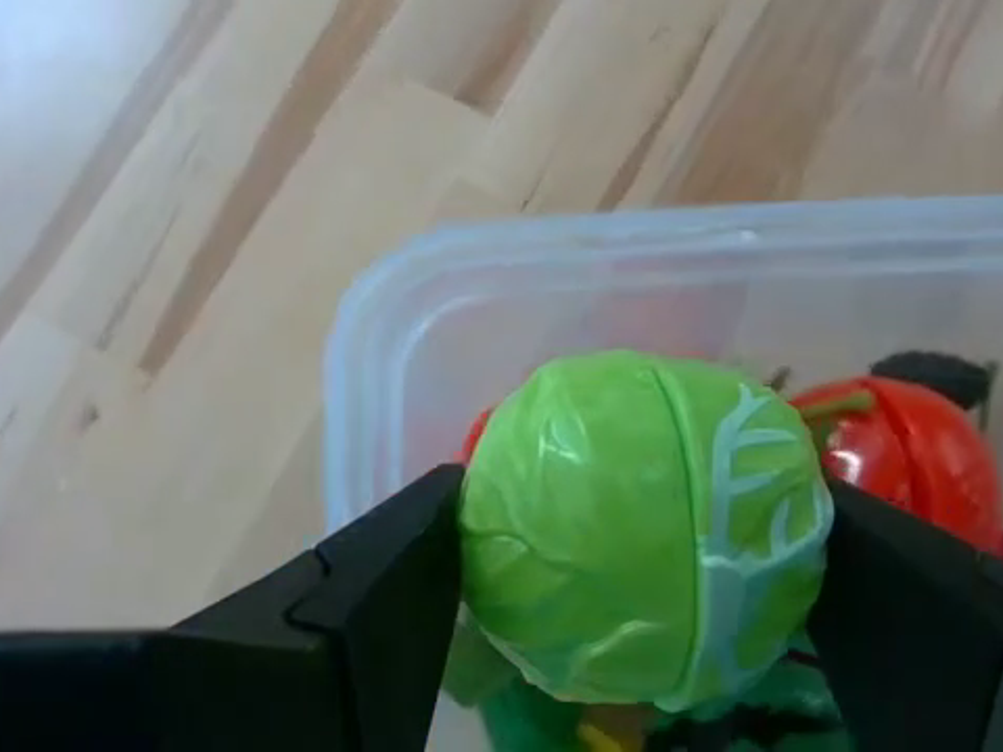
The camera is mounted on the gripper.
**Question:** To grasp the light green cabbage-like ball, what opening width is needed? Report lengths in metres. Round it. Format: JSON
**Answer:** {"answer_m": 0.05}

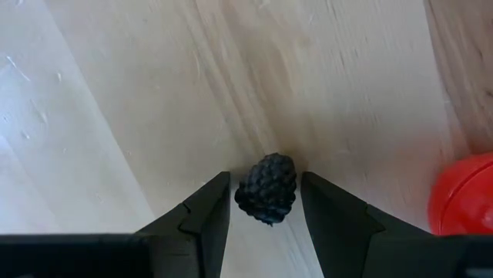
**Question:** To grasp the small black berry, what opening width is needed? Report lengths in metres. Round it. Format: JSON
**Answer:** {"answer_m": 0.02}

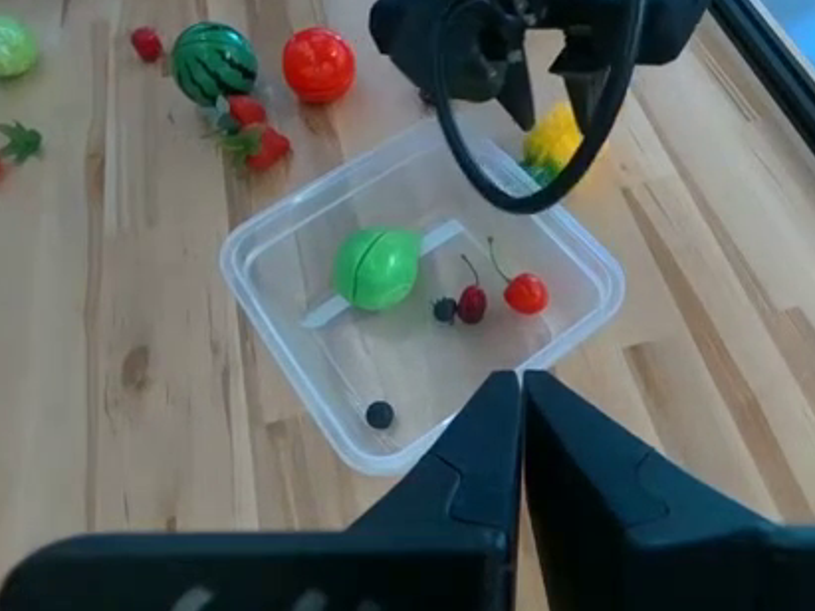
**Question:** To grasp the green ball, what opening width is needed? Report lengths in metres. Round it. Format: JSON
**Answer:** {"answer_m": 0.05}

